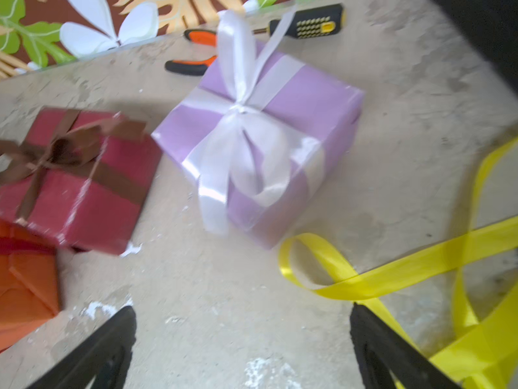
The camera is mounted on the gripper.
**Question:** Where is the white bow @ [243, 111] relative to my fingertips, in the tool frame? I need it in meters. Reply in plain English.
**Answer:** The hand-frame displacement from the fingertips to the white bow @ [243, 111] is 0.001 m left, 0.065 m up and 0.119 m forward.

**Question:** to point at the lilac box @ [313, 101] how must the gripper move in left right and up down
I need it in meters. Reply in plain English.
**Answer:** Relative to where the gripper currently aims, the lilac box @ [313, 101] lies 0.052 m right and 0.072 m up.

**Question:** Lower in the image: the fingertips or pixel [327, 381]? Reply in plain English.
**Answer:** In the image, pixel [327, 381] appears lower than the fingertips.

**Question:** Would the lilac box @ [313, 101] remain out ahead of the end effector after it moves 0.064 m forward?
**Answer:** yes

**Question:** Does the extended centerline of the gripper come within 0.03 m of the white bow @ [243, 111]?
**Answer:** no

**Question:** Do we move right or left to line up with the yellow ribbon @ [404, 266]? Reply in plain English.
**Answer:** Relative to the gripper, the yellow ribbon @ [404, 266] is on the right.

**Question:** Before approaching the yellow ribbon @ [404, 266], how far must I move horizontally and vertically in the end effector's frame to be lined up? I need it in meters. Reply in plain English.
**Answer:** The sideways and vertical offset from the gripper's axis to the yellow ribbon @ [404, 266] is 0.136 m right and 0.045 m down.

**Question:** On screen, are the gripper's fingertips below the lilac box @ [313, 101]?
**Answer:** Yes.

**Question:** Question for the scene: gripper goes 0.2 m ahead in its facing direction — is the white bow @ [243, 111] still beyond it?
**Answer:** no

